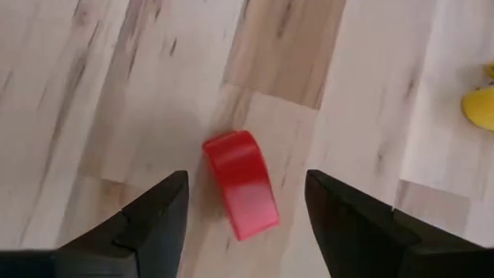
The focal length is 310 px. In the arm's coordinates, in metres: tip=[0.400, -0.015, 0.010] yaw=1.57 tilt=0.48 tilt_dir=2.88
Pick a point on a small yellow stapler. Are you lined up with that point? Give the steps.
Small yellow stapler: at (490, 104)
Where the gripper would land: (253, 181)
Error right in the picture ≈ 0.102 m
Error up in the picture ≈ 0.031 m
Picture right, in the arm's axes = (cos(yaw), sin(yaw)) = (cos(1.57), sin(1.57)) = (0.001, 1.000)
Picture up, in the arm's axes = (-sin(yaw), cos(yaw)) = (-1.000, 0.001)
Move = error right * picture right + error up * picture up = 0.102 * (0.001, 1.000) + 0.031 * (-1.000, 0.001) = (-0.031, 0.102) m
New position = tip + move = (0.400, -0.015) + (-0.031, 0.102) = (0.369, 0.087) m
Distance to move = sqrt((-0.031)^2 + 0.102^2) = 0.107 m
Lined up (within 0.02 m)? 0.107 >= 0.02, so no
